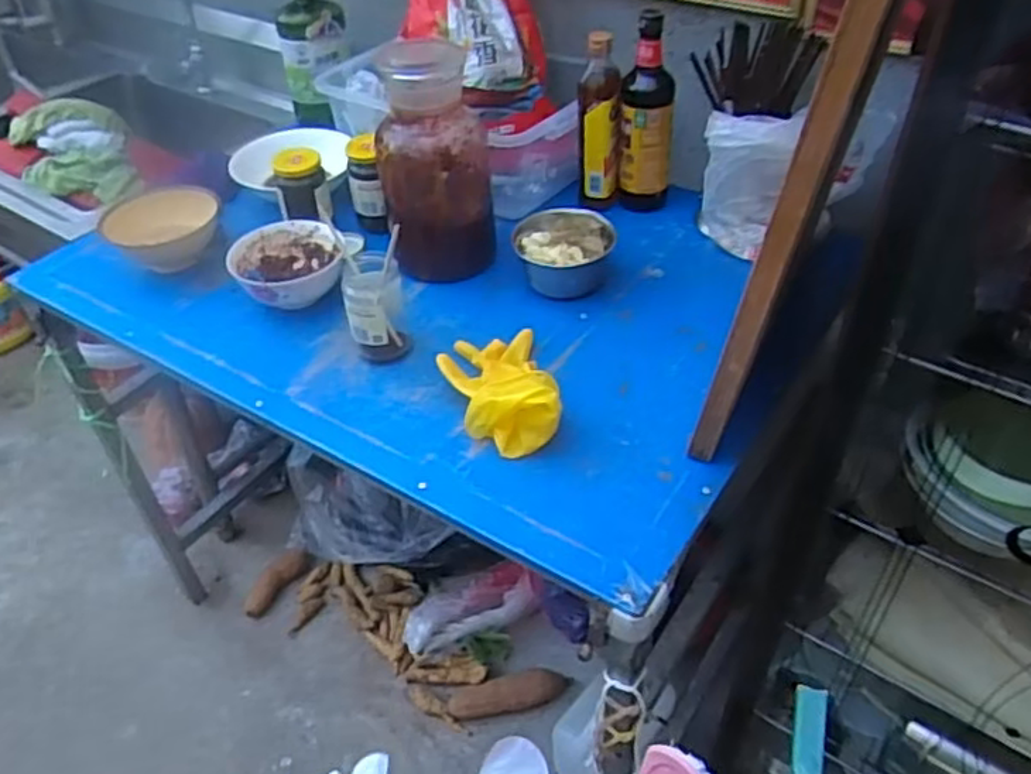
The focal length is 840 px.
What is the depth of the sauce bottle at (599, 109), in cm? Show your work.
Edges: (601, 30), (594, 208)
Real size parallel to the image plane ~ 24.8 cm
Apparent size = sqrt((601 - 594)**2 + (208 - 30)**2) = 178 px
Distance from the camera = focal length * real size / apparent size = 840 * 24.8 / 178 = 117.0 cm
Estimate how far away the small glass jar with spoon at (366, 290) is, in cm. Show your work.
Edges: (332, 221), (363, 356)
Real size parallel to the image plane ~ 16.1 cm
Apparent size = sqrt((363 - 332)**2 + (356 - 221)**2) = 139 px
Distance from the camera = focal length * real size / apparent size = 840 * 16.1 / 139 = 97.3 cm
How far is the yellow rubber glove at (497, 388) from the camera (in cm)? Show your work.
Edges: (464, 340), (517, 459)
Real size parallel to the image plane ~ 14.2 cm
Apparent size = sqrt((517 - 464)**2 + (459 - 340)**2) = 130 px
Distance from the camera = focal length * real size / apparent size = 840 * 14.2 / 130 = 91.8 cm
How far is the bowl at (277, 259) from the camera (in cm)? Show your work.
Edges: (225, 264), (342, 264)
Real size parallel to the image plane ~ 15.3 cm
Apparent size = 342 - 225 = 117 px
Distance from the camera = focal length * real size / apparent size = 840 * 15.3 / 117 = 109.8 cm
